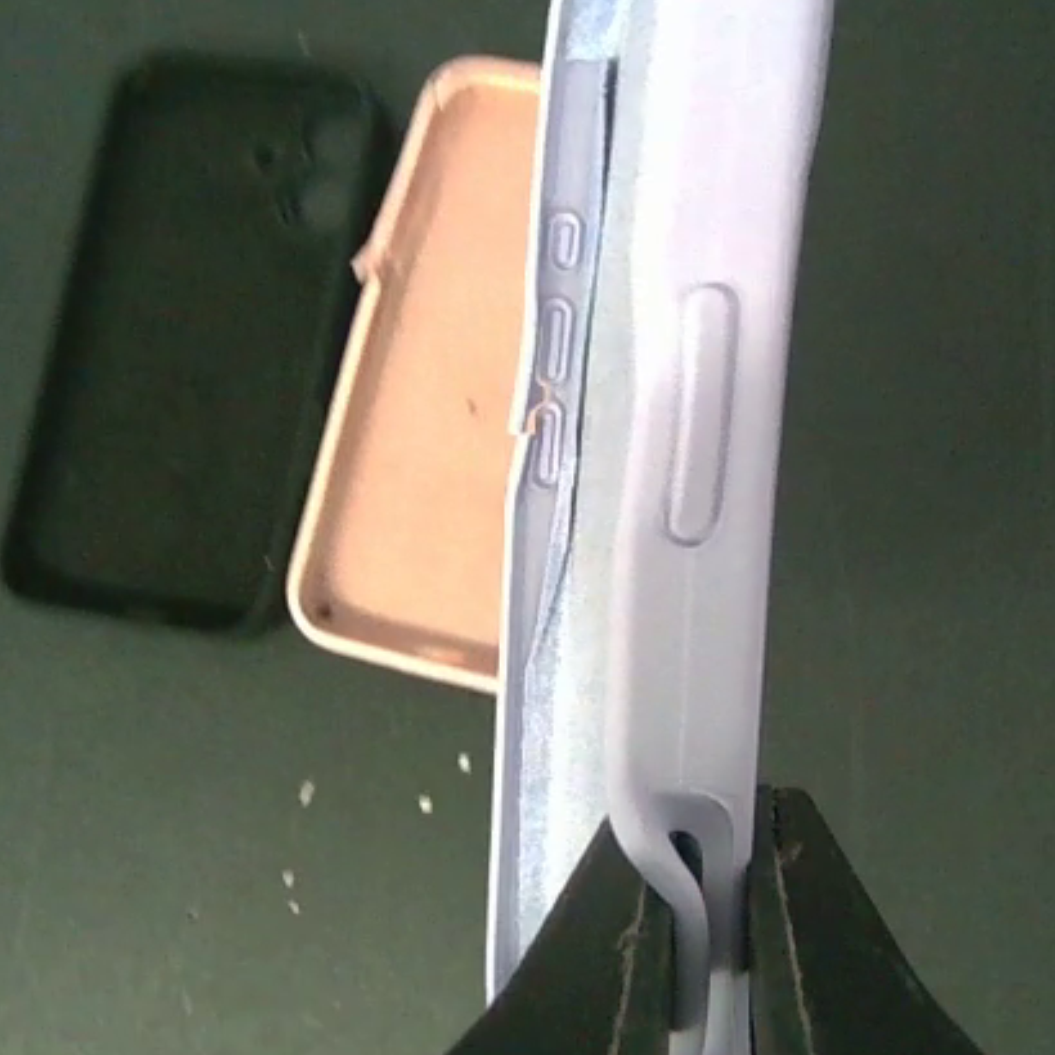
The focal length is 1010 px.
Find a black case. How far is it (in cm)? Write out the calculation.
Pixel: (240, 171)
Edges: (129, 615), (267, 63)
Size in pixels = √((267 - 129)² + (615 - 63)²) = 569 px
Actual size ≈ 14.8 cm
Distance = focal length × actual size / size in pixels = 1010 × 14.8 / 569 = 26.3 cm
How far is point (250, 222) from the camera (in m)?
0.260
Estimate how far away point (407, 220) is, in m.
0.255
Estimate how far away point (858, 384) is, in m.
0.245
